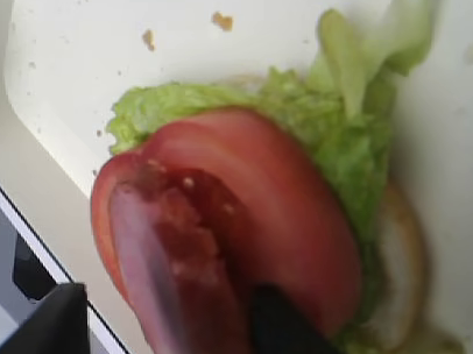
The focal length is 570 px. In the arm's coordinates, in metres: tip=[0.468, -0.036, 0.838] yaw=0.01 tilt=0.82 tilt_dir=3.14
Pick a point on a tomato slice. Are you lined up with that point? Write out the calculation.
Tomato slice: at (283, 200)
Spot straight below the gripper: (325, 238)
Offset right in the picture ≈ 0.011 m (measured in the arm's xy plane; from this camera angle, the point appears left of the landing spot)
Offset up in the picture ≈ 0.027 m
Picture right, in the arm's axes = (cos(yaw), sin(yaw)) = (cos(0.01), sin(0.01)) = (1.000, 0.010)
Picture up, in the arm's axes = (-sin(yaw), cos(yaw)) = (-0.010, 1.000)
Move = offset right · picture right + offset up · picture up = 0.011 · (1.000, 0.010) + 0.027 · (-0.010, 1.000) = (0.011, 0.027) m
New position = tip + move = (0.468, -0.036) + (0.011, 0.027) = (0.479, -0.009) m
Distance to move = √(0.011² + 0.027²) = 0.029 m
Lined up (within 0.02 m)? 0.029 ≥ 0.02, so no
